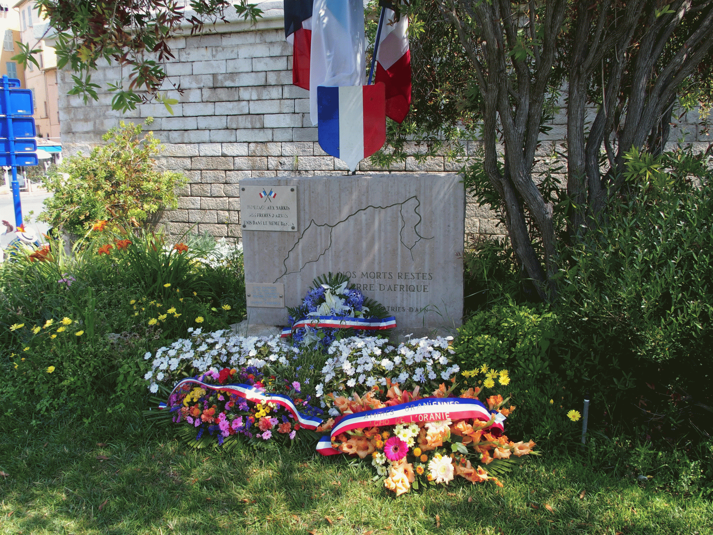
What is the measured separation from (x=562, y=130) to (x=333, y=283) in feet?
11.9

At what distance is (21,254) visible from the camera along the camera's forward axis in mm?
4465

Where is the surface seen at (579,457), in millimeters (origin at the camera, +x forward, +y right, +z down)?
(2301, 1064, 906)

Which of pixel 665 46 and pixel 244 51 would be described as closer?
pixel 665 46

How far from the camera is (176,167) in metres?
7.24

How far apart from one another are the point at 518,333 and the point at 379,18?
270cm

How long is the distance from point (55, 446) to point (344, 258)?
2168 mm

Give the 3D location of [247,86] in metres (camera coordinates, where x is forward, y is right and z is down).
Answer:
(6.71, -1.51, -2.51)

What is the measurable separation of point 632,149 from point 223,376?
101 inches

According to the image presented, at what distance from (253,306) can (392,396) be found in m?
1.78

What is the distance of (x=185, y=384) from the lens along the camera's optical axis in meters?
2.79

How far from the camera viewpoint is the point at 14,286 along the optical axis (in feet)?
12.9

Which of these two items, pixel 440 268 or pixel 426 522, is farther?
pixel 440 268

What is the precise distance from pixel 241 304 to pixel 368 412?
87.8 inches

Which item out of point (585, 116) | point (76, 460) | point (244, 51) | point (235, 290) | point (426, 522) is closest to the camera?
point (426, 522)

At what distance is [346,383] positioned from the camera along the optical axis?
9.14 ft

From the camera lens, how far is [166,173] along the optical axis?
23.0 ft

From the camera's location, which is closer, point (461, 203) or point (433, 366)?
point (433, 366)

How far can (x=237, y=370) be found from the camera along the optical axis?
2.83 m

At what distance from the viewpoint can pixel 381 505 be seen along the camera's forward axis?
2127mm

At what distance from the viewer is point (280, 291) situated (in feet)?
12.7

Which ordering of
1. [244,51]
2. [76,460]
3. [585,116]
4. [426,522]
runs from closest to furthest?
[426,522] → [76,460] → [585,116] → [244,51]

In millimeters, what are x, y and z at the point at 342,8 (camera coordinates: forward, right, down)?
(3680, -109, -1970)
